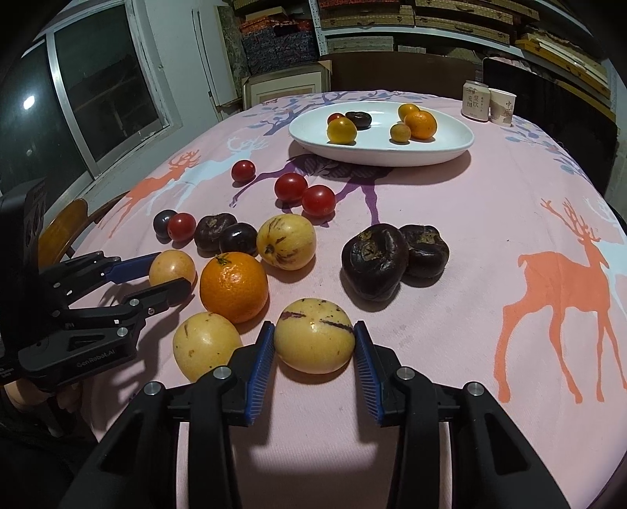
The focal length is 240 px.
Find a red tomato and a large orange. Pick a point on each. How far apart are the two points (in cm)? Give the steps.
Red tomato: at (318, 198), depth ≈ 19.3 cm
Large orange: at (234, 281), depth ≈ 13.1 cm
Offset across the image ≈ 8.1 cm
Depth offset = 19.3 - 13.1 = 6.2 cm
Total distance = √(offset across the image² + depth offset²) = √(8.1² + 6.2²) = 10.2 cm
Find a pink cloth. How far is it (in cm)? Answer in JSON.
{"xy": [314, 449], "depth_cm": 9.3}
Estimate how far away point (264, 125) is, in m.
0.436
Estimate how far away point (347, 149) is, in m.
0.213
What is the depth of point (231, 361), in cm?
8.4
